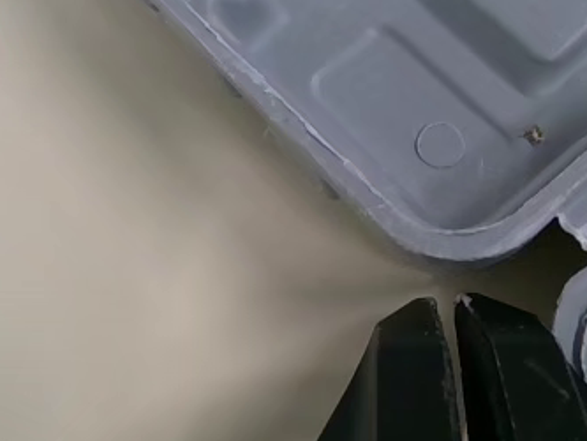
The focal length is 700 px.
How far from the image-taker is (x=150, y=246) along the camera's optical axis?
0.125 m

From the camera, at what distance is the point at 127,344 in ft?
0.389

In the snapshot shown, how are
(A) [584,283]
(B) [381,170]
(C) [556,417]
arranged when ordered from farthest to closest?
(B) [381,170] → (A) [584,283] → (C) [556,417]

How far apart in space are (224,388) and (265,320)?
13mm

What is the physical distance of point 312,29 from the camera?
0.128m

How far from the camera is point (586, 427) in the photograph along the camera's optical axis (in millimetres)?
62

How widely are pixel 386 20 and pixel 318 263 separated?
4.6cm

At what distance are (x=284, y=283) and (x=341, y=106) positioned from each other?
3.1 centimetres

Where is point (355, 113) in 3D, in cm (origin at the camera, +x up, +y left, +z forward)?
(1.8, -1.1, 11.9)

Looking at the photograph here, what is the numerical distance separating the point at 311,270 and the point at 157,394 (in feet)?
0.103

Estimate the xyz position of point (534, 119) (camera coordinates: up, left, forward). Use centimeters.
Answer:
(1.7, -4.0, 11.3)

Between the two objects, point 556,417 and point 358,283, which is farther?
point 358,283

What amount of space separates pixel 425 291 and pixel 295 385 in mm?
25

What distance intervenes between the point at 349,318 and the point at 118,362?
39 mm

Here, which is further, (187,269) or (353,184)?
(187,269)

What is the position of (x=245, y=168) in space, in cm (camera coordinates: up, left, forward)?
(0.9, 0.8, 12.6)

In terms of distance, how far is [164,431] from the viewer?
11.1cm

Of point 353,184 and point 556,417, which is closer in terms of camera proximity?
point 556,417

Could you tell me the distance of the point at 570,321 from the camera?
8.2cm

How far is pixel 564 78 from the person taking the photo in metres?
0.115

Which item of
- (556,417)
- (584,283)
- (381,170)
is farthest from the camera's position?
(381,170)

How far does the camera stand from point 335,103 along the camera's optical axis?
0.121m

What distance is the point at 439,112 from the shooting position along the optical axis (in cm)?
11.7
